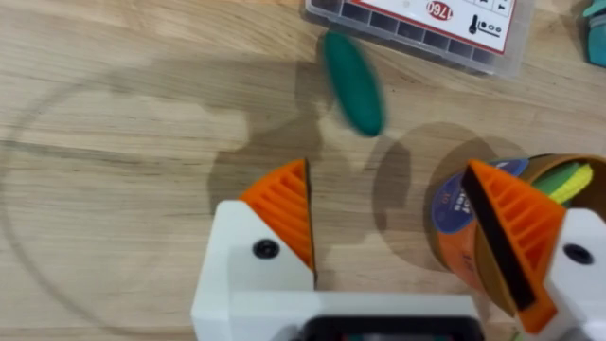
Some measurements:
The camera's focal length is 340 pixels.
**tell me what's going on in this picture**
a white gripper with orange ridged fingers is held over a wooden surface. a dark green, rounded, elongated object sits on the wood, with a clear compartment case near the top and a round container holding green and yellow things on the right. shadows fall across the wood.

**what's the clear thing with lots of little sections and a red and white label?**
it's a plastic organizer case with small compartments.

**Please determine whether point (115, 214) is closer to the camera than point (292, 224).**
no

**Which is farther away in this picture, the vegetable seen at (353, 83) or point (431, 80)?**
point (431, 80)

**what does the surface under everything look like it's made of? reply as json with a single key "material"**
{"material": "wood"}

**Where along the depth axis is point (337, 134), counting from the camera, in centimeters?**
30.6

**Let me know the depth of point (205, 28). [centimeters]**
27.1

